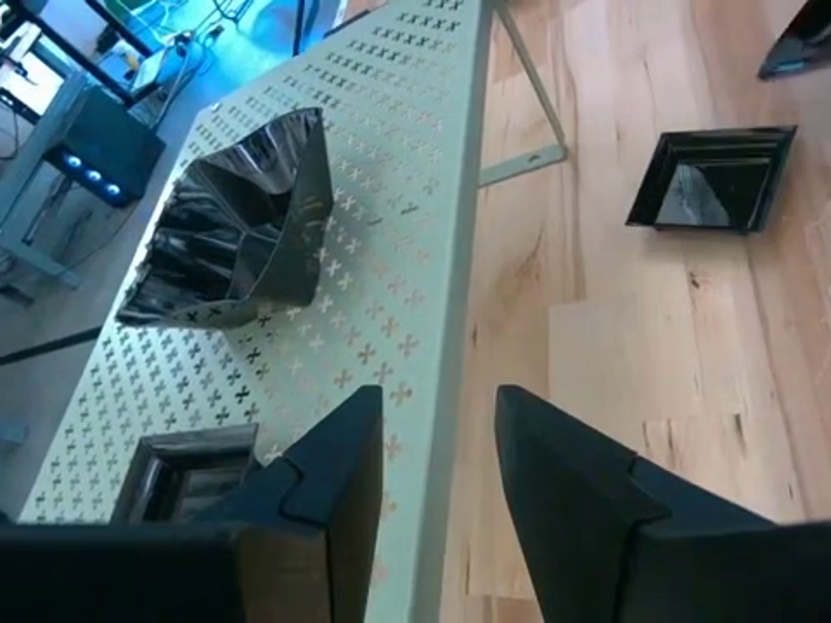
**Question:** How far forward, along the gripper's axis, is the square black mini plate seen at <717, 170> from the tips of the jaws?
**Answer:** 19.4 centimetres

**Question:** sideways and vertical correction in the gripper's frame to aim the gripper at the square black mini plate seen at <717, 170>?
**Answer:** right 15.4 centimetres, up 2.9 centimetres

